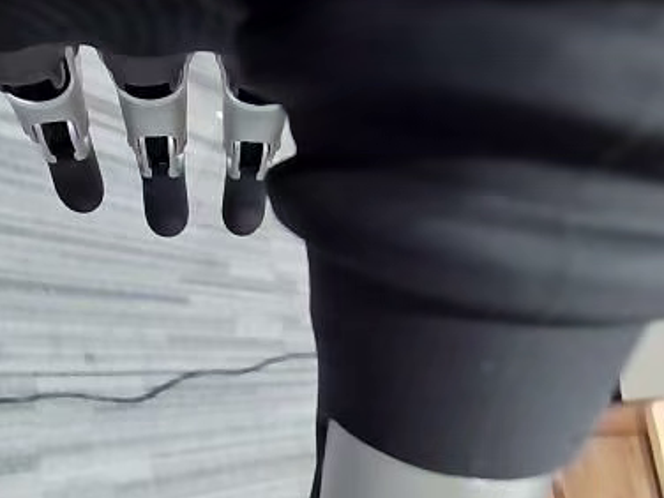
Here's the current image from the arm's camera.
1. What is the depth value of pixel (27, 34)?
8.5 cm
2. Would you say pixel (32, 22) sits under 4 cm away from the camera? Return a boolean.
false
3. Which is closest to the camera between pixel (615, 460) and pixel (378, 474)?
pixel (378, 474)
